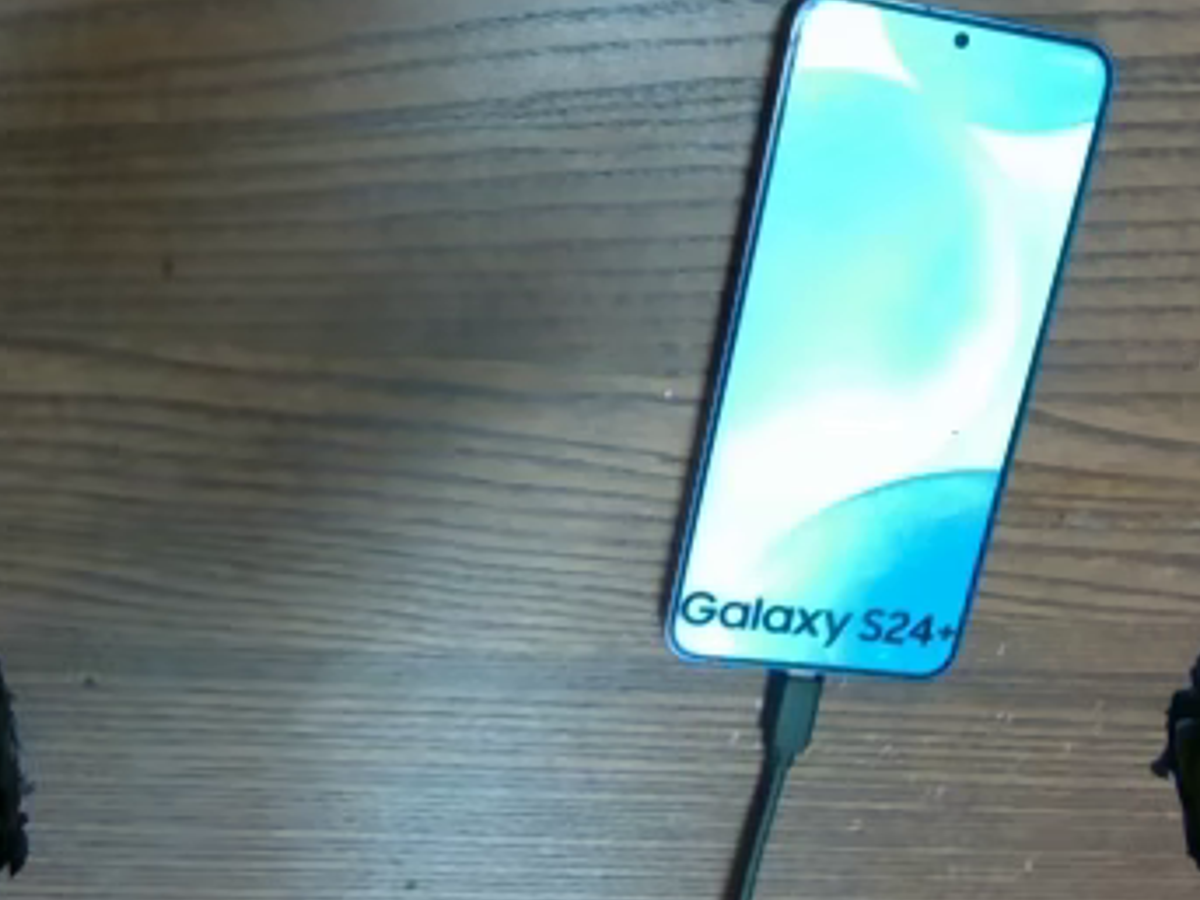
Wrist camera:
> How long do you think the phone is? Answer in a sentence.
Taking its longest dimension, the phone measures about 6.2 in.
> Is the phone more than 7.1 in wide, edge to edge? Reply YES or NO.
NO
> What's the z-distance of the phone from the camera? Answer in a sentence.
The depth at the phone is 10.2 in.
